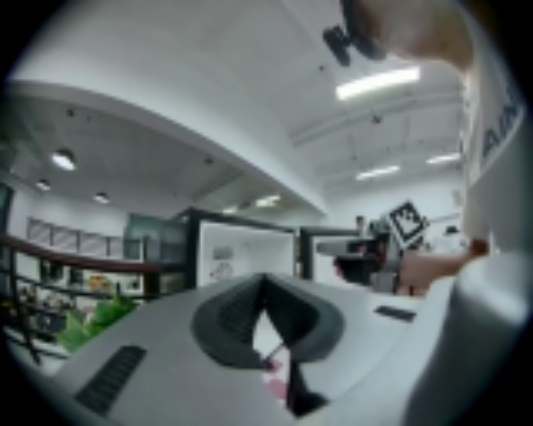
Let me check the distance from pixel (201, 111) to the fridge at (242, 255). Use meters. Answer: 1.45 m.
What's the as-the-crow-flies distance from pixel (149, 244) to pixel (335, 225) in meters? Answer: 6.82 m.
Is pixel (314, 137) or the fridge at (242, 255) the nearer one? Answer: The fridge at (242, 255).
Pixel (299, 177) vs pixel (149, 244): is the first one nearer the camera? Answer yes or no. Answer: Yes.
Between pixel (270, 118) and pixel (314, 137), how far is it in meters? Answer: 1.06 m.
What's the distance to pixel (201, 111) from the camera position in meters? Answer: 1.02 m.
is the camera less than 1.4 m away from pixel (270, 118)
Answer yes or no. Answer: No.
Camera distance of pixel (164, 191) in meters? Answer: 3.77 m.
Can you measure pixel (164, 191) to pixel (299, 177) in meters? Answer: 4.44 m.
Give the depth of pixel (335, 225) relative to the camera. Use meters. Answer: 4.15 m.
